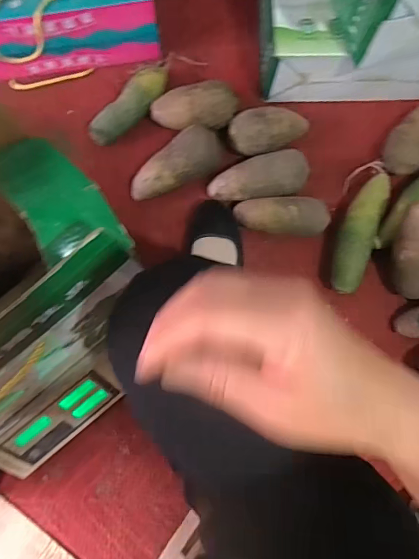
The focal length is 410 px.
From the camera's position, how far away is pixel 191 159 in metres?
0.690

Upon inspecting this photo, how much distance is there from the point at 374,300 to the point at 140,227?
1.423ft

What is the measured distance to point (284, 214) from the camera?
675 millimetres

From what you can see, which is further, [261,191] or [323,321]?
[261,191]

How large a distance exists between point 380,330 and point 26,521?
668 mm

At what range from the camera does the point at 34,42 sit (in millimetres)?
664

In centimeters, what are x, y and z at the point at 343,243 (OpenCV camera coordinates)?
(22.5, -6.1, 69.1)

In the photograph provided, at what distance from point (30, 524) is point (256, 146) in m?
0.728

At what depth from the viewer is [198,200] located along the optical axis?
73.2 cm

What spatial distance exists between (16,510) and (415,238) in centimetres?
76.6

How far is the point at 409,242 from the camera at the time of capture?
2.069 feet

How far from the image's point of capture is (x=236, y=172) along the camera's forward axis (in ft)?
2.251

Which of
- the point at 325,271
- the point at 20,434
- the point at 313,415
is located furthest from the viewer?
the point at 325,271

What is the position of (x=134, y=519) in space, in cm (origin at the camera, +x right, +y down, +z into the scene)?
(-12.2, 39.2, 67.3)

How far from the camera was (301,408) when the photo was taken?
17.9 cm

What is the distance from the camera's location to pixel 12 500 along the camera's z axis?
0.670 m

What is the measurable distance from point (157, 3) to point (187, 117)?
0.750 feet

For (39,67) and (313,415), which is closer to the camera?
(313,415)

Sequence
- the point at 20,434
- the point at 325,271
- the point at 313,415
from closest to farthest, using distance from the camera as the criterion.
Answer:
the point at 313,415 < the point at 20,434 < the point at 325,271

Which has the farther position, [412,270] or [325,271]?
[325,271]

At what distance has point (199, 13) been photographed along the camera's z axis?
75.6 cm

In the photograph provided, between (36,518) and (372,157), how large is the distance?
0.838 meters

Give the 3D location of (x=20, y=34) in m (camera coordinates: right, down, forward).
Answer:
(-0.299, -0.387, 0.649)
